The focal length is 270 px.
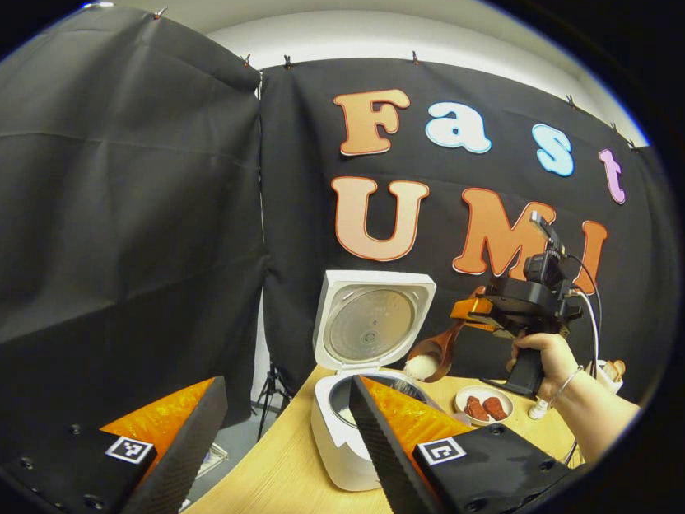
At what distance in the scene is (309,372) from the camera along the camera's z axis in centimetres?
103.6

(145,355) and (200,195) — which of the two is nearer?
(145,355)

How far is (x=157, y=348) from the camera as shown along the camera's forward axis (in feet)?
1.536

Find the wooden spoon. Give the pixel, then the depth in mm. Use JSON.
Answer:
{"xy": [442, 353], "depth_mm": 324}

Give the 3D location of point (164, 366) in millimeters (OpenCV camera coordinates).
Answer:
(-427, 307, 483)

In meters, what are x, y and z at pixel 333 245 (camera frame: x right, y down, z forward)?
(-0.029, -0.047, 0.903)

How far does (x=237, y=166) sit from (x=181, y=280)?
0.470 meters

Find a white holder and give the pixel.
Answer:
(612, 371)

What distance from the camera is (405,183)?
0.799 m

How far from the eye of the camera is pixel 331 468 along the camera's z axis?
0.322 m

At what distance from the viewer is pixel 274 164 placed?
91.0 centimetres

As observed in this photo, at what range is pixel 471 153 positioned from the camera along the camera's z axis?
29.00 inches

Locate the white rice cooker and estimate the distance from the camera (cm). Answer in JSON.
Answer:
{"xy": [341, 445], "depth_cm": 30.9}

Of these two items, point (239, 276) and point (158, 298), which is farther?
point (239, 276)

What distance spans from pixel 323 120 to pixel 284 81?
0.324 m

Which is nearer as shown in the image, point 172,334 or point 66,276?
point 66,276

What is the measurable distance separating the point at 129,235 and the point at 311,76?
0.984 meters

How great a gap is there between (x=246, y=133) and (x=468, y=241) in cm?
85.9

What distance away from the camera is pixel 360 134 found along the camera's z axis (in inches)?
32.63

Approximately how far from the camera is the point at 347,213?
2.837ft
